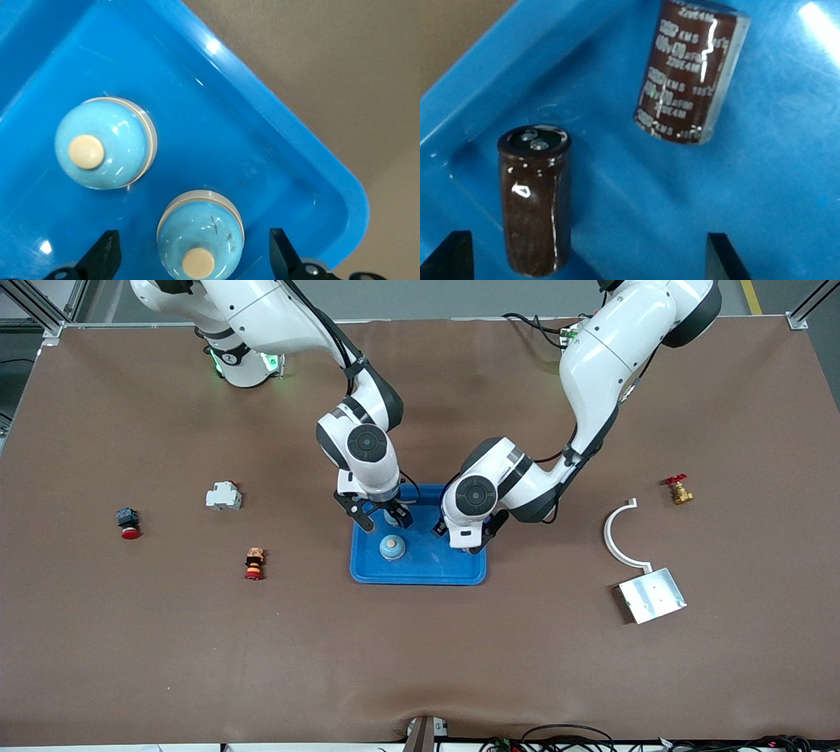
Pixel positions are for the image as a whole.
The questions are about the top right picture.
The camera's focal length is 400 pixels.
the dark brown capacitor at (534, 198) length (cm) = 7
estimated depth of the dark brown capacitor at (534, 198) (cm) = 15
